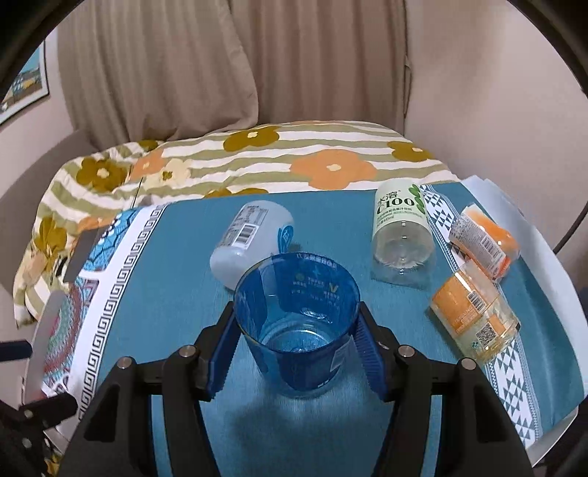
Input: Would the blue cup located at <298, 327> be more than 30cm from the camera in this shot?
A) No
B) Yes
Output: A) No
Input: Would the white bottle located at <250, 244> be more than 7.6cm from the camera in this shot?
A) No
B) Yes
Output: B) Yes
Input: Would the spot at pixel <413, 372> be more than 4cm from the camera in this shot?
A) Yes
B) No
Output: A) Yes
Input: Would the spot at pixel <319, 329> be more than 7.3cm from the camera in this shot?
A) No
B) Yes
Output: B) Yes
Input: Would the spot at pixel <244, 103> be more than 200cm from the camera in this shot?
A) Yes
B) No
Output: B) No
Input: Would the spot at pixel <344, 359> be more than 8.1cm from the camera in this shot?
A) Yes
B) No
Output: A) Yes
